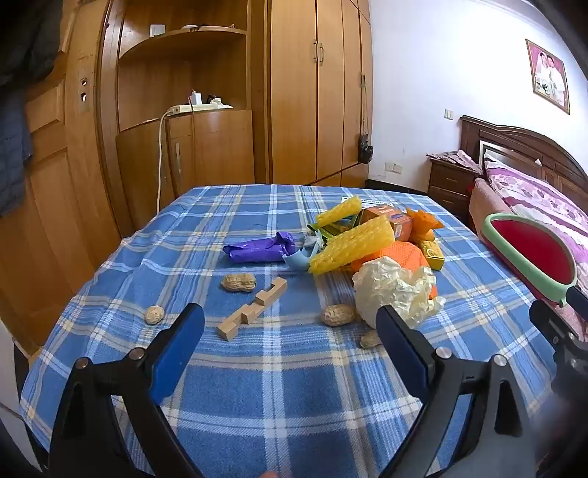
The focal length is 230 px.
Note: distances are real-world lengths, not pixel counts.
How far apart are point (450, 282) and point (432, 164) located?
5.804 ft

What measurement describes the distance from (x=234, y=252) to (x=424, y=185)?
2.26 metres

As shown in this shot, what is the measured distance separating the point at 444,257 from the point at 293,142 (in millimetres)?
915

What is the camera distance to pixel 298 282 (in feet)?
0.70

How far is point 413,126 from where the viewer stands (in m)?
1.72

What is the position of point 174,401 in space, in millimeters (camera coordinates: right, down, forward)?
(-75, 101, 104)

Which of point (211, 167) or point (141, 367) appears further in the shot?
point (211, 167)

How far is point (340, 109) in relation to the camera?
1.27 m

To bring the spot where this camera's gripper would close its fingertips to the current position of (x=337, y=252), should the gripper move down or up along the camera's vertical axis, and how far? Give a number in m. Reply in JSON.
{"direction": "up", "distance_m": 0.027}

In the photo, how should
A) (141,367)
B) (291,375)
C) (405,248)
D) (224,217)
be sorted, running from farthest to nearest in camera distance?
1. (224,217)
2. (405,248)
3. (291,375)
4. (141,367)

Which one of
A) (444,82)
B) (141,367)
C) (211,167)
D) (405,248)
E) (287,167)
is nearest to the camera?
(141,367)

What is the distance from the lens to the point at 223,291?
0.653 feet

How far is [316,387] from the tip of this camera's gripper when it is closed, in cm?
5.9

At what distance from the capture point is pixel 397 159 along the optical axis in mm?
1965

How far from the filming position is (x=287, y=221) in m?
0.33

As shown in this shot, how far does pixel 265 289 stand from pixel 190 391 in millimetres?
113

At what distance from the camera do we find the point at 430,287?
13.3cm

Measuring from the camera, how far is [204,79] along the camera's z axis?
0.84 meters

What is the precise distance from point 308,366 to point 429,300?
94 mm

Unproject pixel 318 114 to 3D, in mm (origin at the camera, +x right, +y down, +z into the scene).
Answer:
(150, -699, 1080)

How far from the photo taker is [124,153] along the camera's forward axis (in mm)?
723

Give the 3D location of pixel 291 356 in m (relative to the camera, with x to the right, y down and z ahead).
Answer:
(0.001, 0.078, 0.143)

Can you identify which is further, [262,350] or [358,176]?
[358,176]

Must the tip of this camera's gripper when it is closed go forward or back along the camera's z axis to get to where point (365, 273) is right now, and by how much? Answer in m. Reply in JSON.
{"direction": "forward", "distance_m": 0.021}

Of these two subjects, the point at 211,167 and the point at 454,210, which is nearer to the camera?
the point at 211,167

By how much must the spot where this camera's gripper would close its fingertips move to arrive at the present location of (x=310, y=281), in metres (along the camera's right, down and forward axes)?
(0.019, 0.001, 0.083)

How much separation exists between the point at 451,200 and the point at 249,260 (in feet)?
6.33
